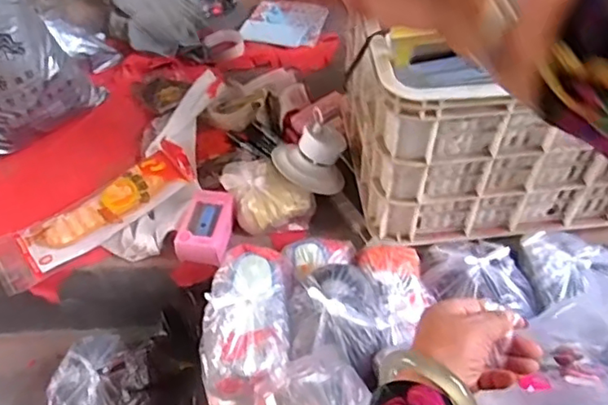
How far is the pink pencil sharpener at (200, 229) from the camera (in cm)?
88.3
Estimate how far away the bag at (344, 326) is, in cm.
72.4
